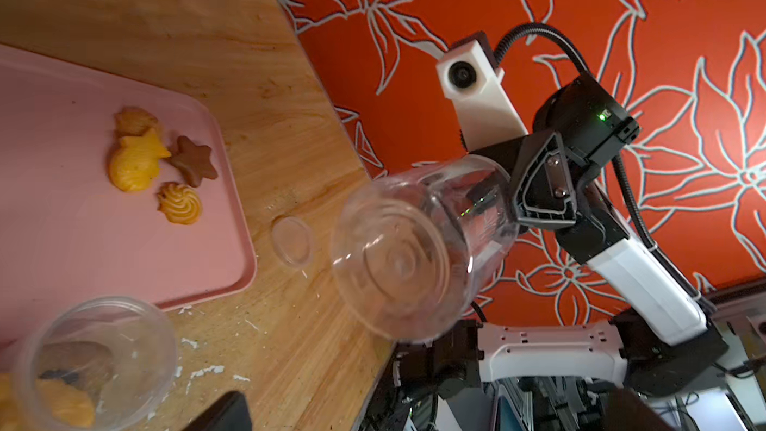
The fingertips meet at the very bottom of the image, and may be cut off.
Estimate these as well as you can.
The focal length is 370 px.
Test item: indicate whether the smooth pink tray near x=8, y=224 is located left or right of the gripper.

Left.

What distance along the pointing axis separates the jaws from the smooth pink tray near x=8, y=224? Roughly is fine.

16 cm.

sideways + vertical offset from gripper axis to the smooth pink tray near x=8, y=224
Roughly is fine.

Left 29 cm, then down 4 cm.

